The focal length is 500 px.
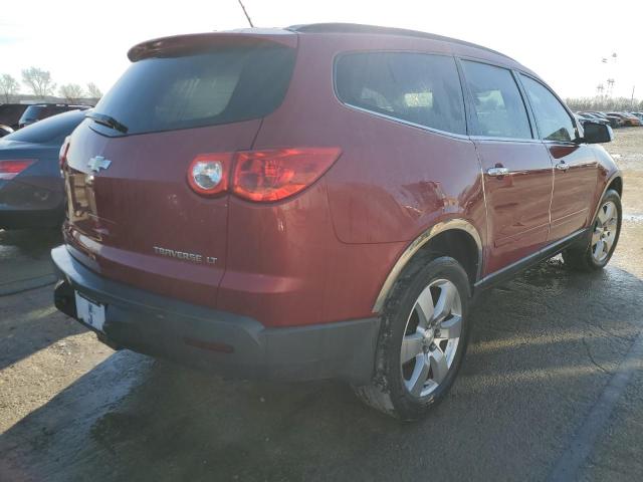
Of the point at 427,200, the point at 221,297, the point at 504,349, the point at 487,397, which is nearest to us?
the point at 221,297

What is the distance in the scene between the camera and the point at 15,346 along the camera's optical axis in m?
3.12

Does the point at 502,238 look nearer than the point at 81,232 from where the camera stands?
No

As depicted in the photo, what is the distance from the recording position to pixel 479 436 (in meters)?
2.30

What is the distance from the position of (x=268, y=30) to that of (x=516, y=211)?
1789 mm

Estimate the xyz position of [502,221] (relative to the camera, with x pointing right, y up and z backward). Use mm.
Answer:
(1034, 112, -2824)

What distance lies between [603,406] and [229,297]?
204 centimetres

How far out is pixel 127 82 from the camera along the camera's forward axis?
2.33m

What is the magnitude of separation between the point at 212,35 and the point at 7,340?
2467mm

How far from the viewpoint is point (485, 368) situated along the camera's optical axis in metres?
2.92

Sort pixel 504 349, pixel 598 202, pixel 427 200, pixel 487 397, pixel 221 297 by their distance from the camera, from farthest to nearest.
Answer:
1. pixel 598 202
2. pixel 504 349
3. pixel 487 397
4. pixel 427 200
5. pixel 221 297

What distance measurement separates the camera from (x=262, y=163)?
5.67 feet

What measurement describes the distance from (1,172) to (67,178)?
115 inches

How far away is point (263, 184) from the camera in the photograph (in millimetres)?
1727

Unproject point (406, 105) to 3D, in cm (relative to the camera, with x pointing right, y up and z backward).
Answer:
(39, 62, -227)

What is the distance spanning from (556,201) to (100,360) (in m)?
3.18

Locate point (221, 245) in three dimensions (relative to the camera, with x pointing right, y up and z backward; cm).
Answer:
(-36, -2, -179)

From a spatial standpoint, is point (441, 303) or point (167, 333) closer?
point (167, 333)

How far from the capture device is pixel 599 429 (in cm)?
236

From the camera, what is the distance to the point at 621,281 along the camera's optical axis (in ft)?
14.8

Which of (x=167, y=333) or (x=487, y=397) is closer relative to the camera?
(x=167, y=333)

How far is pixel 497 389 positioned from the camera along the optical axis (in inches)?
106

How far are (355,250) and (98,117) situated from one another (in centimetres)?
138
